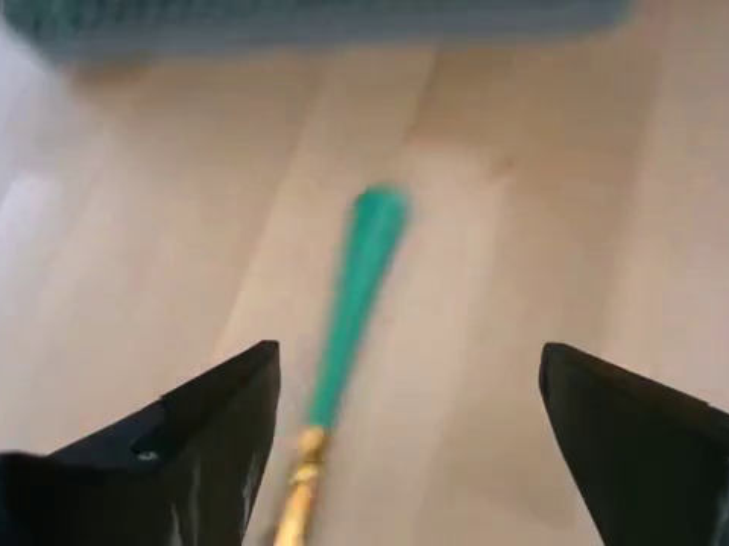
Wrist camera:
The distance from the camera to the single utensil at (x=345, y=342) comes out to 194 millimetres.
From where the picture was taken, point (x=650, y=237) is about 193 millimetres away.
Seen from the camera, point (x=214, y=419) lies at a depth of 71 millimetres.
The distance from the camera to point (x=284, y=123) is 236 millimetres.
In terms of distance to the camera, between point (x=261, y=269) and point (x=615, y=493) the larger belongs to point (x=261, y=269).
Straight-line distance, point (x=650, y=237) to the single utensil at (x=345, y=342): 126 millimetres.
